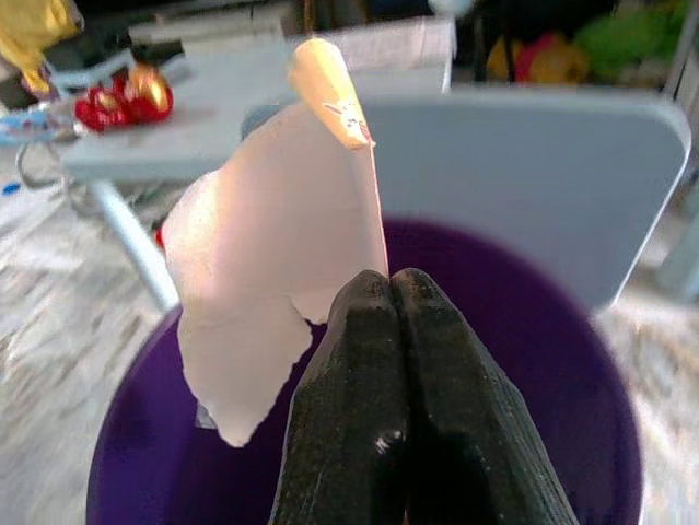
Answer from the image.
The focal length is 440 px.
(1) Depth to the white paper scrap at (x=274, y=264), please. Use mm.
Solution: Looks like 151 mm.
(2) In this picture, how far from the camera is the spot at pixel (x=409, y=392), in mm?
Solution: It's 62 mm away.
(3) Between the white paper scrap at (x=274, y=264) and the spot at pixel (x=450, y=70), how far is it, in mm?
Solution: ~808 mm
